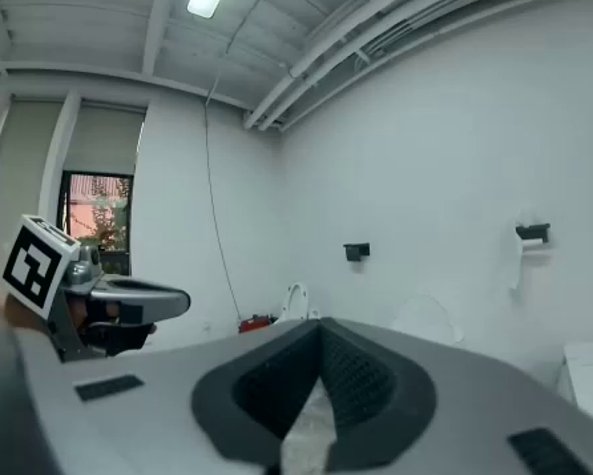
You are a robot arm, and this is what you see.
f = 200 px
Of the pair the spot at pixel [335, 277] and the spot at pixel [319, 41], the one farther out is the spot at pixel [335, 277].
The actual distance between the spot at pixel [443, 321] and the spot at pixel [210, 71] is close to 2.88 m.
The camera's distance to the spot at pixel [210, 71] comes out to 1.68 m.
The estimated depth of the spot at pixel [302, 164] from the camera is 2.13 m.
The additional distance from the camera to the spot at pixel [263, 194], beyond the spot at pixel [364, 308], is 0.82 m.
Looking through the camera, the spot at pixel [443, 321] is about 0.78 m away.
